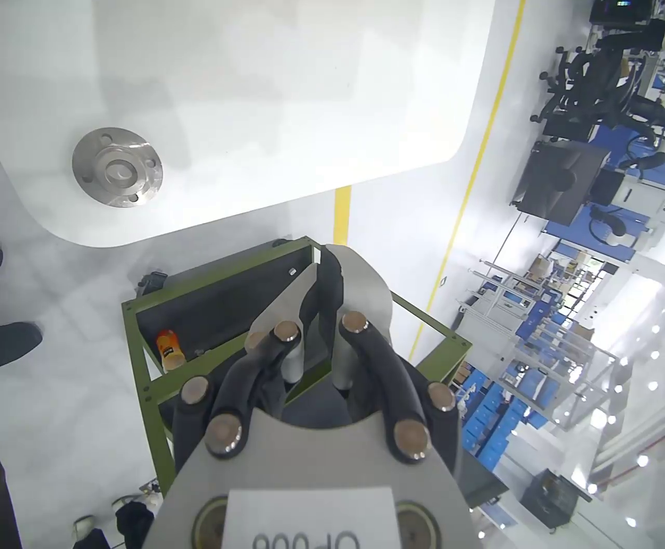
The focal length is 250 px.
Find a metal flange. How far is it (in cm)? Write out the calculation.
Pixel: (117, 167)
Endpoints: (97, 201), (137, 135)
Span in pixels = sqrt((137 - 97)**2 + (201 - 135)**2) = 77 px
Actual span ~ 5.8 cm
Distance = focal length * actual span / span in pixels = 250 * 5.8 / 77 = 18.8 cm
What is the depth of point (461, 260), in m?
2.728
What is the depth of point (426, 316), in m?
0.674
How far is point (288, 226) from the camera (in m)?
1.059
